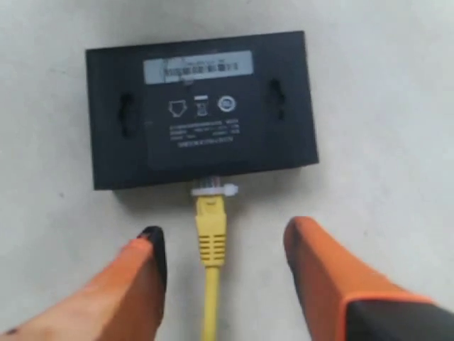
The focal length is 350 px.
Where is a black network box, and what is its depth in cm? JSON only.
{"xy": [188, 110], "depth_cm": 13.1}
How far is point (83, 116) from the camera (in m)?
0.153
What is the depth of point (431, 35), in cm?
16.7
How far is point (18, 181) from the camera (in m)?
0.149
